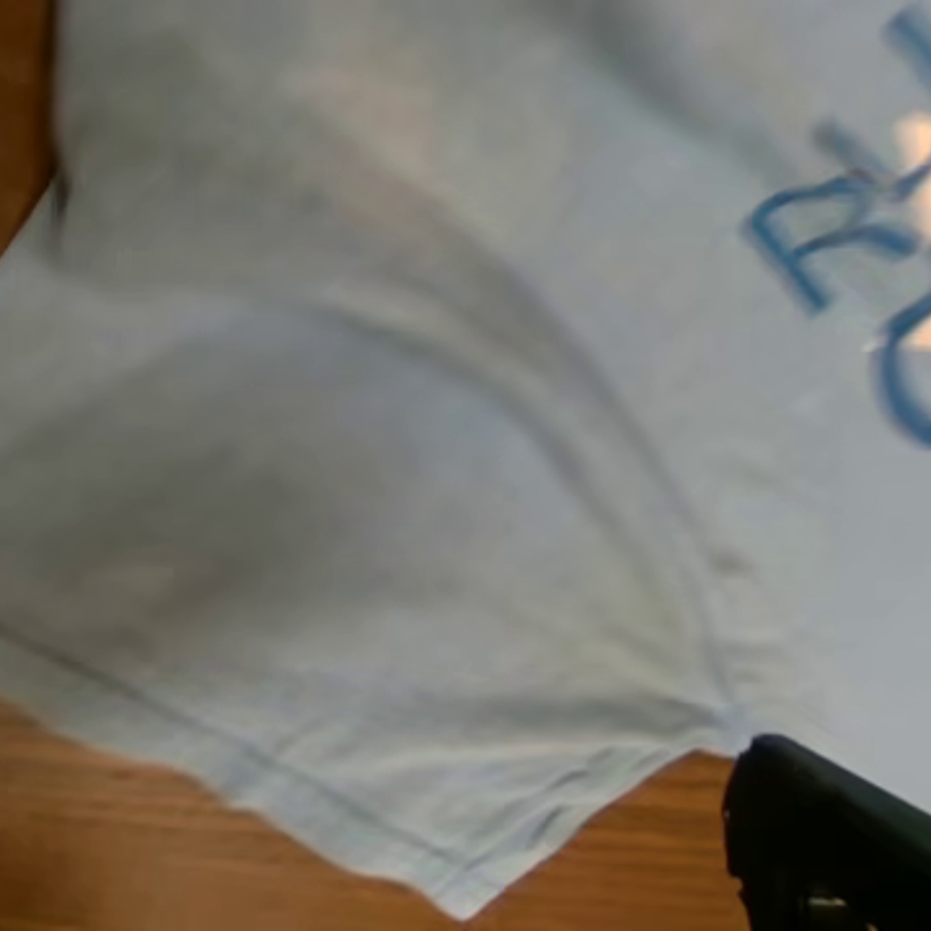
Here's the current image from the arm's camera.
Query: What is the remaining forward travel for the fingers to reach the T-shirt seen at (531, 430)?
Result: The approach depth from the fingertips to the T-shirt seen at (531, 430) is about 100mm.
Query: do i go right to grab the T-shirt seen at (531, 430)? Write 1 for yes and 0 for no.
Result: 1
